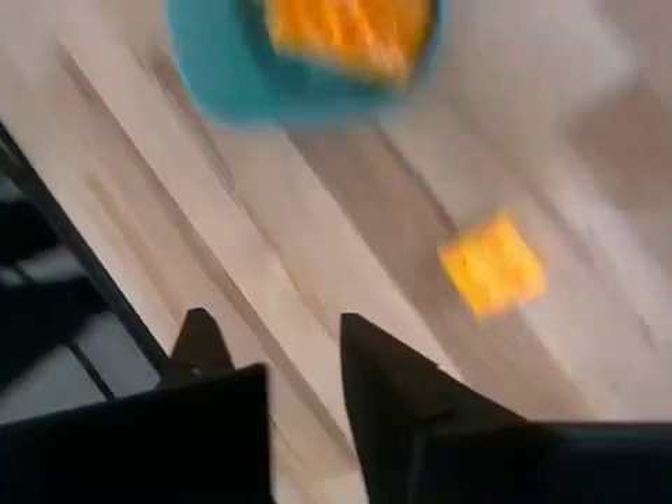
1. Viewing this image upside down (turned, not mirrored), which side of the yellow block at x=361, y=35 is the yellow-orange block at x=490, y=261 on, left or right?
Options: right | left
left
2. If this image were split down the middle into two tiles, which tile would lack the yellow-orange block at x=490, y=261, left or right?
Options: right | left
left
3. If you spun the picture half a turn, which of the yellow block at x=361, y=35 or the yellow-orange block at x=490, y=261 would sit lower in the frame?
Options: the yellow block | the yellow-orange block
the yellow block
